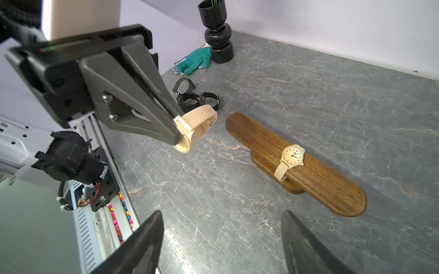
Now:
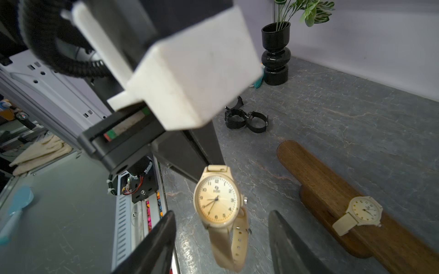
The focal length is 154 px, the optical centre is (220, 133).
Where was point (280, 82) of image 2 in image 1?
[227, 59]
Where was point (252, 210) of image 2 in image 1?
[214, 182]
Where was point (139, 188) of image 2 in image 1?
[97, 195]
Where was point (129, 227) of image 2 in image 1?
[94, 236]
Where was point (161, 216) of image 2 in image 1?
[129, 214]
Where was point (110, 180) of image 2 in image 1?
[61, 196]
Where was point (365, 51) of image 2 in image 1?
[293, 20]
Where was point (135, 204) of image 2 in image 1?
[96, 212]
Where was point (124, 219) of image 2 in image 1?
[87, 230]
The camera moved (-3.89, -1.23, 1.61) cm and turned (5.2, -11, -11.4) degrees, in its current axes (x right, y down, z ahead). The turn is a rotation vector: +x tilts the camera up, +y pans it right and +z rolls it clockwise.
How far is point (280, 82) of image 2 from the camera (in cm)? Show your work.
In image 1: (227, 59)
Lens distortion: small, but non-square pixels can throw off triangulation
Depth by eye ≈ 58.7 cm
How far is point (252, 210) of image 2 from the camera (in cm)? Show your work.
In image 1: (214, 182)
Lens distortion: small, but non-square pixels can throw off triangulation
Depth by eye ≈ 32.2 cm
